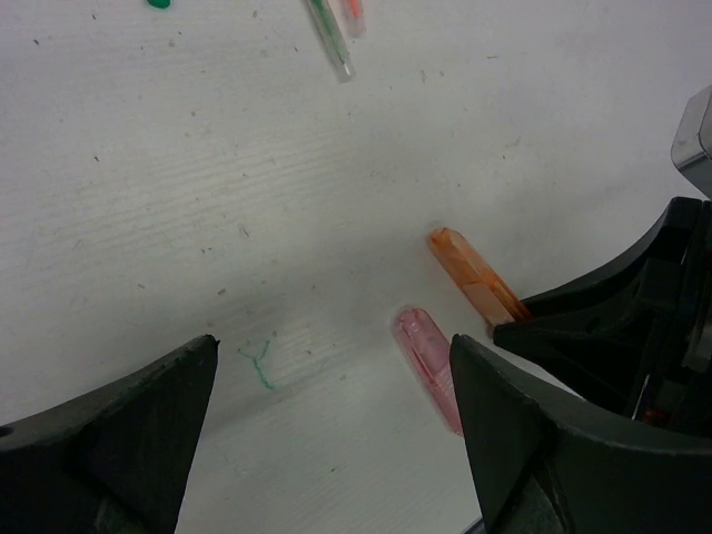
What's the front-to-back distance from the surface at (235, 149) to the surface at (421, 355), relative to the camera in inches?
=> 1.5 in
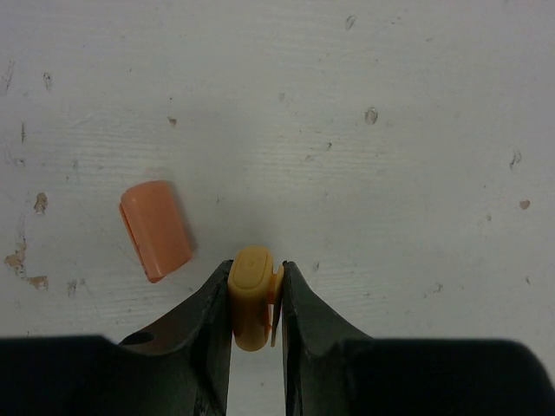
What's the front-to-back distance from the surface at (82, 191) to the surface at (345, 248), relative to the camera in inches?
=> 1.0 in
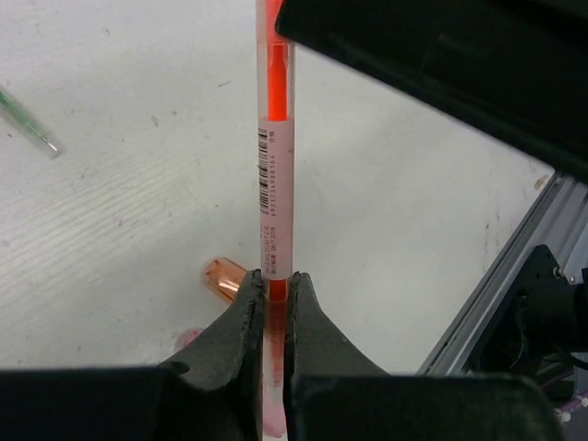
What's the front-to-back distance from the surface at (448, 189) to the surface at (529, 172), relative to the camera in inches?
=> 4.0 in
